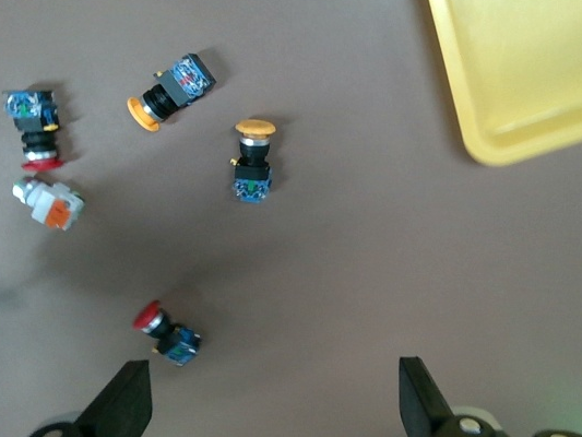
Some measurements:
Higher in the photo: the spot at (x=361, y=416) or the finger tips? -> the finger tips
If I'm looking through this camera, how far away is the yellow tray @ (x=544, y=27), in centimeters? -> 37.8 cm
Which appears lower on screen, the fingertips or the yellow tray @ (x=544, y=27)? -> the fingertips
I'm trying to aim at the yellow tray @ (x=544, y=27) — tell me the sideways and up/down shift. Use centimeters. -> right: 23.1 cm and up: 20.0 cm
